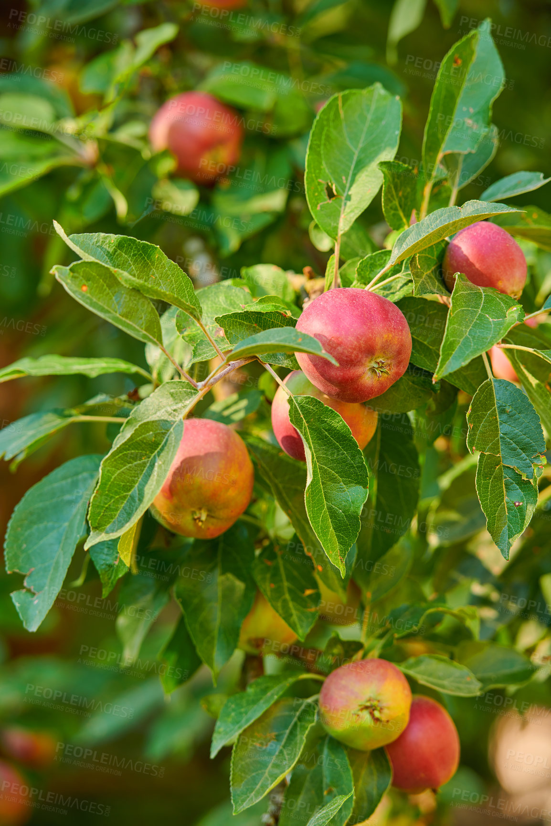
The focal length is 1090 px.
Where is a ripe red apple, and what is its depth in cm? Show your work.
Pixel: (205, 481)
Opposite edges: (187, 535), (224, 425)
Apparent size = sqrt((224 - 187)^2 + (535 - 425)^2) = 116 px
Real size: about 6.3 cm
Distance = focal length * real size / apparent size = 1090 * 6.3 / 116 = 59.2 cm
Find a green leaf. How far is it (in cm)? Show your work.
Pixel: (330, 477)
Opposite edges: (317, 399), (343, 574)
Apparent size = sqrt((343 - 317)^2 + (574 - 399)^2) = 177 px
Real size: about 8.6 cm
Distance = focal length * real size / apparent size = 1090 * 8.6 / 177 = 53.0 cm
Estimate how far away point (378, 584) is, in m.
0.704
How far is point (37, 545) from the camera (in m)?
0.609
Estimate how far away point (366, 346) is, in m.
0.515
